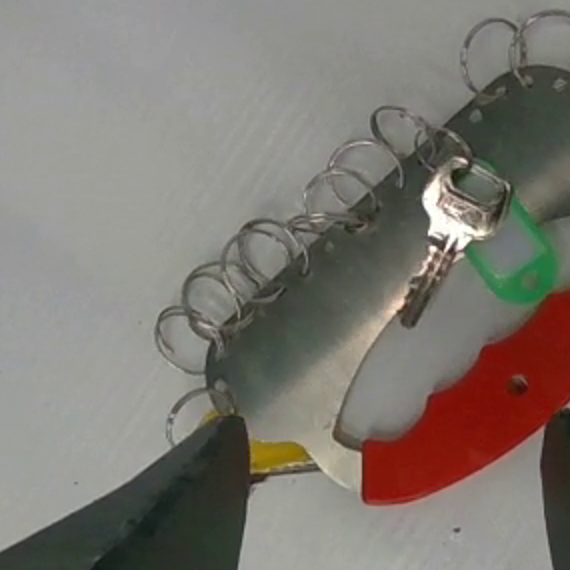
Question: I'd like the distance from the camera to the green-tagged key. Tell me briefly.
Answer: Approximately 26 centimetres.

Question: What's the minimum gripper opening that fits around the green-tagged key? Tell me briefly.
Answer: Best guess: 2 centimetres.

